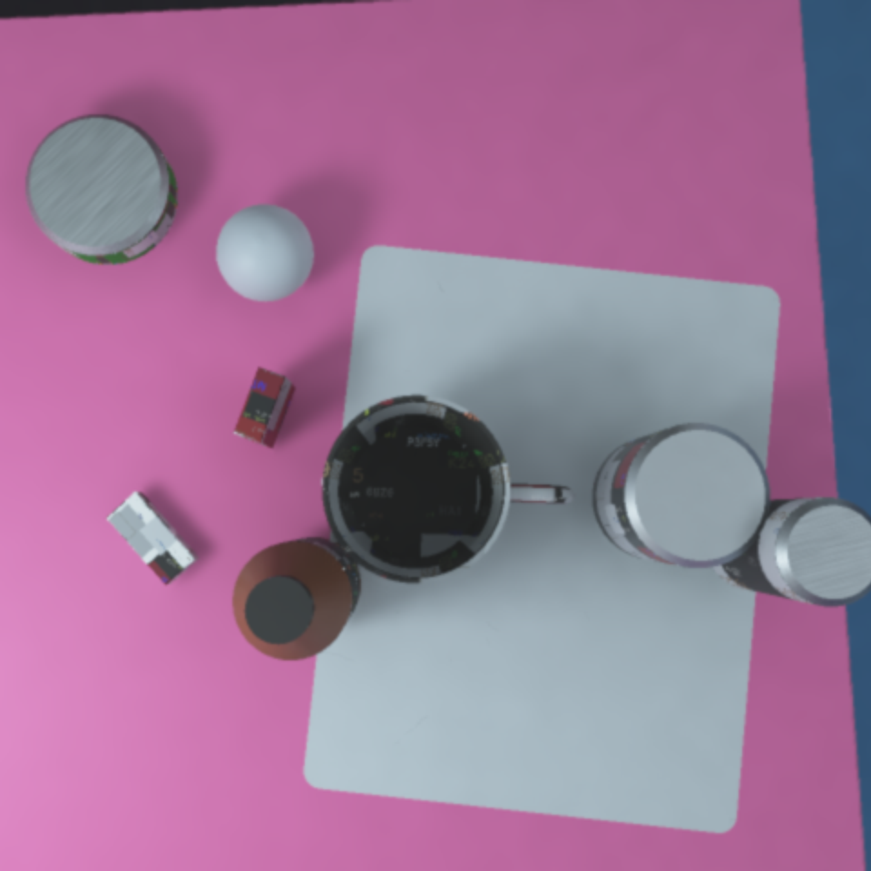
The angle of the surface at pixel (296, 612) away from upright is 90 deg.
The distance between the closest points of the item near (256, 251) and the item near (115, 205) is 37 millimeters.
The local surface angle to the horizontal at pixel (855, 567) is 0 deg.
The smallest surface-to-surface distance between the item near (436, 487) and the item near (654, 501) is 18 millimeters.
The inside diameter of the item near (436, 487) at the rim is 94 millimeters.
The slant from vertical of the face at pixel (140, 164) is 90 deg.
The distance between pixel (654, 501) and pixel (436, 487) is 150 millimeters.
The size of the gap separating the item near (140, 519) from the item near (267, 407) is 69 millimeters.
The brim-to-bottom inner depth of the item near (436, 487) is 82 millimeters.
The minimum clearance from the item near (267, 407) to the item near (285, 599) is 57 millimeters.
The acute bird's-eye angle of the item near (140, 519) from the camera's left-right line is 48 deg.
